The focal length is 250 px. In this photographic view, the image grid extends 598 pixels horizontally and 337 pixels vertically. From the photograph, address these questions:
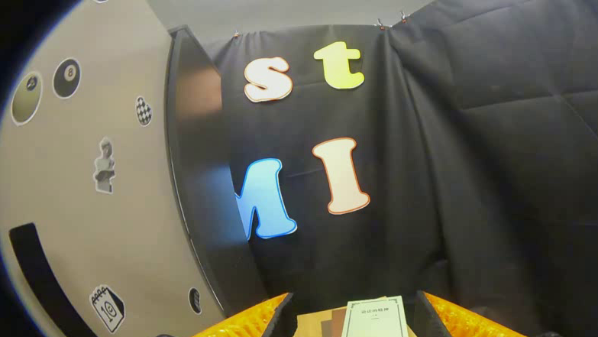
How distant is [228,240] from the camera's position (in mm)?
507

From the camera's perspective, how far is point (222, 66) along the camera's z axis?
35.46 inches

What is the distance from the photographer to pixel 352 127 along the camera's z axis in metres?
0.939

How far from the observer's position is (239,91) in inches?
35.62

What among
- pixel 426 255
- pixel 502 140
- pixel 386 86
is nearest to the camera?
pixel 502 140

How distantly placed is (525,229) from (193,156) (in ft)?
2.712

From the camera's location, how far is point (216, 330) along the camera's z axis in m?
0.088

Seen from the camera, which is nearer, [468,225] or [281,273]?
[468,225]

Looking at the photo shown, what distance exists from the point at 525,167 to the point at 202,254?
76.0 cm

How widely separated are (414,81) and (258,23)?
801 millimetres

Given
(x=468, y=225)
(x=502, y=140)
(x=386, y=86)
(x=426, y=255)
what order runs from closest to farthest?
(x=502, y=140), (x=468, y=225), (x=426, y=255), (x=386, y=86)

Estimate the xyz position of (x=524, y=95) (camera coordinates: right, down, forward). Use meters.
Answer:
(0.566, -0.251, 0.411)

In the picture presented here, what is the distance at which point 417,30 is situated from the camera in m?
0.810

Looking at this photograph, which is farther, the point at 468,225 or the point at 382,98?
the point at 382,98

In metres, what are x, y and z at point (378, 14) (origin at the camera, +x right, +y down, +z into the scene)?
(0.357, -0.975, 1.037)

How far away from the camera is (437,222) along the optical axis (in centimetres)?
76.7

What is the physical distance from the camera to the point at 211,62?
22.40 inches

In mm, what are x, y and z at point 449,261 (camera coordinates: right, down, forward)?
(518, 369, 678)

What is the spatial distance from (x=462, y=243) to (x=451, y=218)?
0.348 ft

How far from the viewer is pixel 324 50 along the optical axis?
990 mm

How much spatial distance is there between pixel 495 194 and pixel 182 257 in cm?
78.5

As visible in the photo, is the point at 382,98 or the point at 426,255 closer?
the point at 426,255

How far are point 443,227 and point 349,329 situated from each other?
1.631ft
